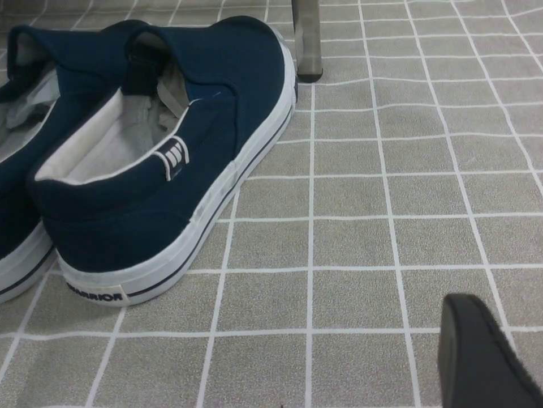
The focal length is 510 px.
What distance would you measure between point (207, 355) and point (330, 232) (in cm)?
11.0

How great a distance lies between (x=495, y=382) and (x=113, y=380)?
233 millimetres

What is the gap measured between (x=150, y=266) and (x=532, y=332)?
0.208 m

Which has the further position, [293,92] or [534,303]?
[293,92]

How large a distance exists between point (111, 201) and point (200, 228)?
65mm

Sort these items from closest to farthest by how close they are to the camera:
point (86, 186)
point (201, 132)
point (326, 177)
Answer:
point (86, 186) < point (201, 132) < point (326, 177)

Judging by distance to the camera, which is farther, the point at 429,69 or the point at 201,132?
the point at 429,69

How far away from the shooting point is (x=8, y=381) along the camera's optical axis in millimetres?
280

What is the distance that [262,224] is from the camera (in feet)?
1.133

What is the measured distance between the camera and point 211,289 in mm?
309

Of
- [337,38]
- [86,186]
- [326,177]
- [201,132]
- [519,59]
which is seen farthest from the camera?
[337,38]

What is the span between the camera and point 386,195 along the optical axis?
353 mm

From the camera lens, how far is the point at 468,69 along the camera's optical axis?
46.5 centimetres

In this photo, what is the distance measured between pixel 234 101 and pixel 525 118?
23.6cm

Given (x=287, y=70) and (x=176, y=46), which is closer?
(x=176, y=46)

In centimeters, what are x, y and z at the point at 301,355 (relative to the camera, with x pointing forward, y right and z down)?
(26.8, 1.6, 8.0)

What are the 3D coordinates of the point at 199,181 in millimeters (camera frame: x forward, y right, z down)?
(310, -42, -13)

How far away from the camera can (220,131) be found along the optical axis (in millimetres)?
330

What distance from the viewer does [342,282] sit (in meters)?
0.300

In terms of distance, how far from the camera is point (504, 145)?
0.379m

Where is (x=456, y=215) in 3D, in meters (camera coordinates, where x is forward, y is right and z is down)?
(0.330, 0.122, 0.007)

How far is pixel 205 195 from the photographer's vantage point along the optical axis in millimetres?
315

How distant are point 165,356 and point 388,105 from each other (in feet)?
0.907
